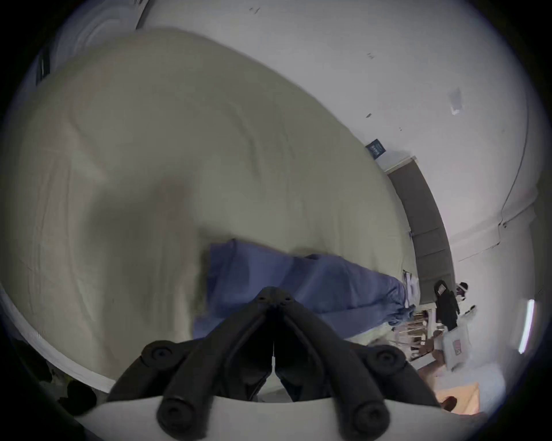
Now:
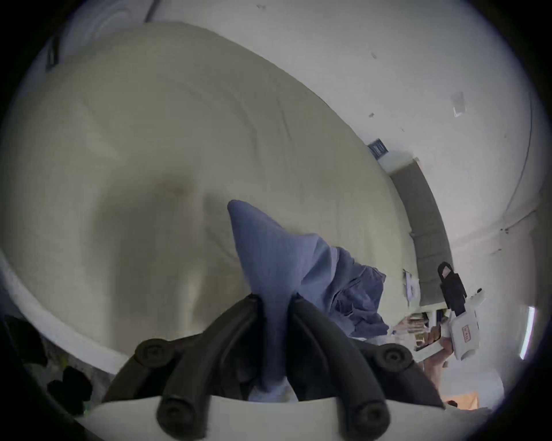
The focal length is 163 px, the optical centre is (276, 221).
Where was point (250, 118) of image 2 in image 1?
[247, 125]
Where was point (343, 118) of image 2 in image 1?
[340, 123]
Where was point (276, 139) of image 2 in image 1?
[276, 149]
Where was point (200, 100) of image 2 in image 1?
[192, 105]
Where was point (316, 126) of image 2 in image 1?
[316, 133]
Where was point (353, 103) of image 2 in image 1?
[351, 108]
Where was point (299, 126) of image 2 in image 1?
[299, 133]
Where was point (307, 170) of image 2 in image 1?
[308, 182]
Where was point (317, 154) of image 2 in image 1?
[318, 164]
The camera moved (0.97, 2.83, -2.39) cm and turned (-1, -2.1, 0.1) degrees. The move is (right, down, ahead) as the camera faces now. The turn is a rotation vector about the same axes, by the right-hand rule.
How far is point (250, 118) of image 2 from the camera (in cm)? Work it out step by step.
Match in image 1: (247, 125)
Lens distortion: too large to triangulate
Estimated depth: about 29.5 cm
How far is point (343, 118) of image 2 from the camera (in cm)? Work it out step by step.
Match in image 1: (340, 123)
Lens distortion: too large to triangulate
Estimated depth: about 98.5 cm
